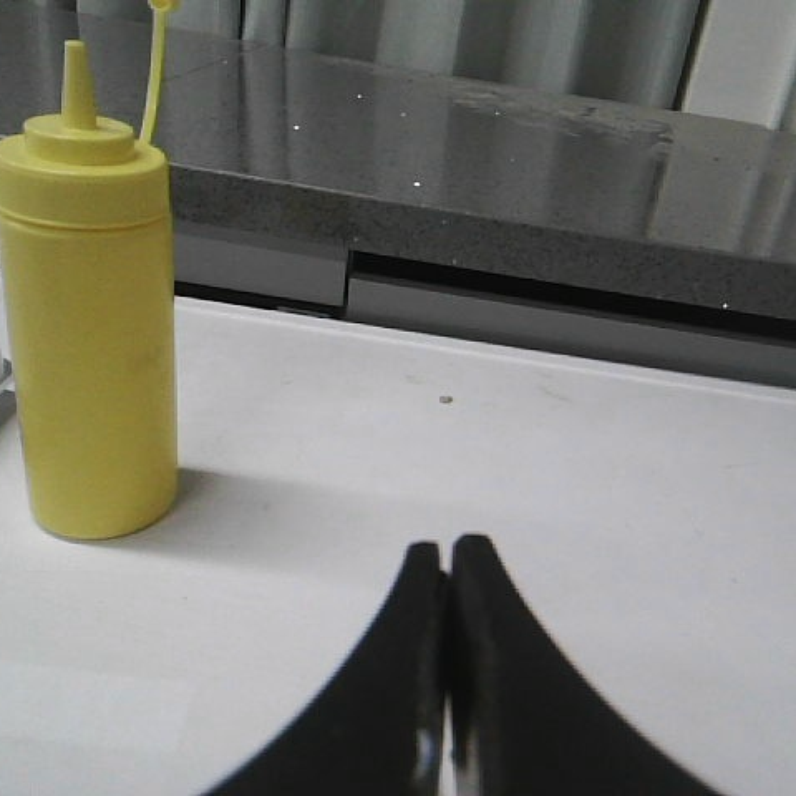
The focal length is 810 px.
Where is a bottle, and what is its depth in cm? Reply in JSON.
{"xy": [78, 189], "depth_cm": 28.7}
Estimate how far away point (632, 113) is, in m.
1.022
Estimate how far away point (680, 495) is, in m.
0.455
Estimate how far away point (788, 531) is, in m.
0.440
